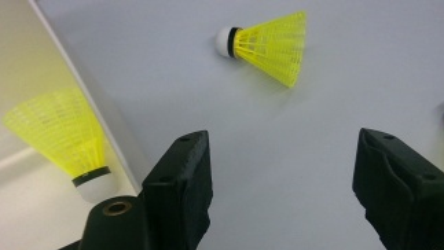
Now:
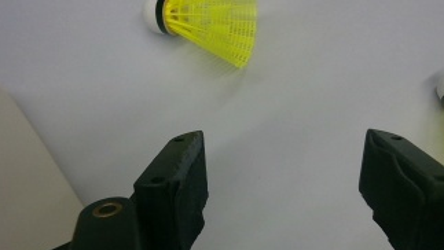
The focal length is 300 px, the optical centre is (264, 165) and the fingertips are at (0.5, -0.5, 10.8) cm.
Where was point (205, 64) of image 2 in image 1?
[260, 83]
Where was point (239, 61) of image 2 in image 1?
[289, 81]
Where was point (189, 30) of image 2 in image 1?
[252, 56]
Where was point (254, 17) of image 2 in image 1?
[302, 48]
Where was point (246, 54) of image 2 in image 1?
[294, 76]
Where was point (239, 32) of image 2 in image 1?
[290, 59]
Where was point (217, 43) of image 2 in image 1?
[272, 66]
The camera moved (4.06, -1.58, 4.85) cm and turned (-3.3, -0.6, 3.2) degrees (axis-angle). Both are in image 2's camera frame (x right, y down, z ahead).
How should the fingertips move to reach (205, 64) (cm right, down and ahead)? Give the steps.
In image 1: (260, 83)
Lens distortion: small
With the camera's turn undone = (260, 83) rotated by (3.3, 0.6, -3.2) degrees = (258, 64)
Parallax in x = 258 - 205 = 53 px
Pixels from centre = 258 - 264 = -6 px
Depth = (focal length · move right - pixels from centre · move ahead) / parallax = (300 · 4.06 - (-6) · 4.85) / 53 = (1218 - (-29.1)) / 53 = 1247.1 / 53 = 23.5 cm
Right of the camera = (x - centre x) · depth / focal length = (205 - 264) · 23.5 / 300 = -4.6 cm
Down from the camera = (y - centre y) · depth / focal length = (64 - 165) · 23.5 / 300 = -7.9 cm
From the fingertips = (right, down, depth) - fingertips = (-4.6, -7.9, 23.5) - (0.5, -0.5, 10.8) = (-5.1, -7.4, 12.7) cm
Is that point where the fingertips would close? no
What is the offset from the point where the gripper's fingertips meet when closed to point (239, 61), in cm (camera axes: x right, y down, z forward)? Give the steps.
In image 1: (289, 81)
Lens distortion: small
With the camera's turn undone = (289, 81) rotated by (3.3, 0.6, -3.2) degrees = (287, 61)
Parallax in x = 287 - 239 = 48 px
Pixels from centre = 287 - 264 = 23 px
Depth = (focal length · move right - pixels from centre · move ahead) / parallax = (300 · 4.06 - 23 · 4.85) / 48 = (1218 - 111.55) / 48 = 1106.45 / 48 = 23.1 cm
Right of the camera = (x - centre x) · depth / focal length = (239 - 264) · 23.1 / 300 = -1.9 cm
Down from the camera = (y - centre y) · depth / focal length = (61 - 165) · 23.1 / 300 = -8.0 cm
From the fingertips = (right, down, depth) - fingertips = (-1.9, -8.0, 23.1) - (0.5, -0.5, 10.8) = (-2.4, -7.5, 12.3) cm
Is that point where the fingertips would close? no
